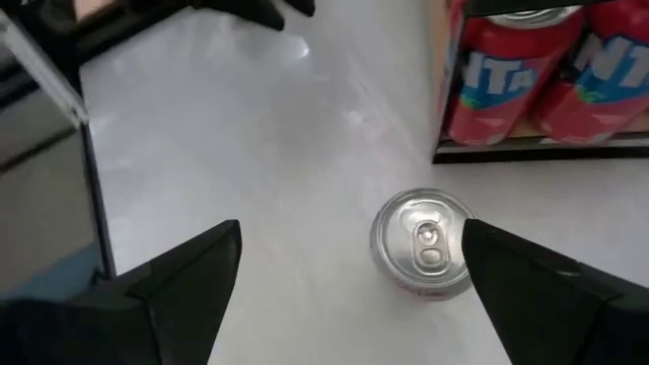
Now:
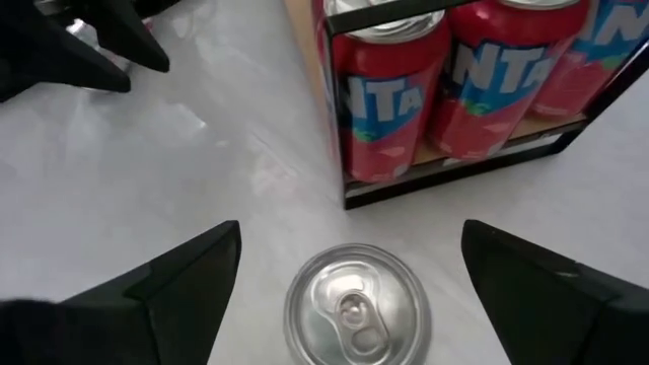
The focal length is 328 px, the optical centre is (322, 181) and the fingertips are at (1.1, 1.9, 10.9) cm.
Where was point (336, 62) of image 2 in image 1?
[464, 37]
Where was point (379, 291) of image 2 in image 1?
[450, 226]
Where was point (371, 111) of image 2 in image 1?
[483, 83]
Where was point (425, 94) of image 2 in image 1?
[538, 77]
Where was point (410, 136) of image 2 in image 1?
[513, 111]
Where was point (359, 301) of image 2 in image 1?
[433, 229]
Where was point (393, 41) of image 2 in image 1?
[523, 26]
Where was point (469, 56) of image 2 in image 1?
[595, 47]
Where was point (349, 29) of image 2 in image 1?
[487, 14]
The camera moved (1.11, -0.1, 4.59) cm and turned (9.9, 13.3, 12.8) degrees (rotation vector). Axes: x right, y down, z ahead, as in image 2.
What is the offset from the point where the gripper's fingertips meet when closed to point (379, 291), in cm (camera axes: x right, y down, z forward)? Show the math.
In image 1: (450, 226)
Lens distortion: small
Without the rotation = (450, 226) rotated by (-9.9, -13.3, -12.8) degrees = (384, 260)
Parallax in y = 260 − 291 = -31 px
Pixels from centre = 260 − 181 = 79 px
Depth = (focal length × move down − pixels from centre × move ahead) / parallax = (328 × (-0.1) − 79 × 4.59) / (-31) = (-32.8 − 362.61) / (-31) = -395.41 / (-31) = 12.8 cm
Right of the camera = (x − centre x) × depth / focal length = (379 − 322) × 12.8 / 328 = 2.2 cm
Down from the camera = (y − centre y) × depth / focal length = (291 − 181) × 12.8 / 328 = 4.3 cm
Offset = (right, down, depth) − fingertips = (2.2, 4.3, 12.8) − (1.1, 1.9, 10.9) = (1.1, 2.4, 1.9) cm
Would closing now pinch that exact spot? no
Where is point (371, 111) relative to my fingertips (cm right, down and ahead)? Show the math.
In image 1: (483, 83)
Lens distortion: small
Without the rotation = (483, 83) rotated by (-9.9, -13.3, -12.8) degrees = (377, 125)
Parallax in y = 125 − 111 = 14 px
Pixels from centre = 125 − 181 = -56 px
Depth = (focal length × move down − pixels from centre × move ahead) / parallax = (328 × (-0.1) − (-56) × 4.59) / 14 = (-32.8 − (-257.04)) / 14 = 224.24 / 14 = 16.0 cm
Right of the camera = (x − centre x) × depth / focal length = (371 − 322) × 16.0 / 328 = 2.4 cm
Down from the camera = (y − centre y) × depth / focal length = (111 − 181) × 16.0 / 328 = -3.4 cm
Offset = (right, down, depth) − fingertips = (2.4, -3.4, 16.0) − (1.1, 1.9, 10.9) = (1.3, -5.3, 5.1) cm
Would closing now pinch that exact spot? no
